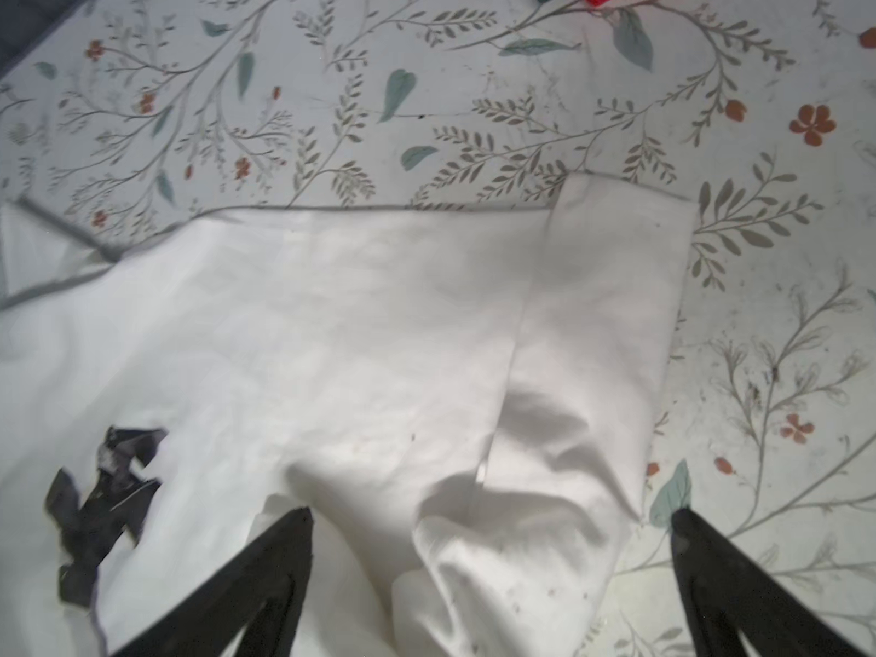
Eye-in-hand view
Figure out the distance from the fingertips to the cloth @ (407, 370). Answer in millimetres. Just the number.
Answer: 124
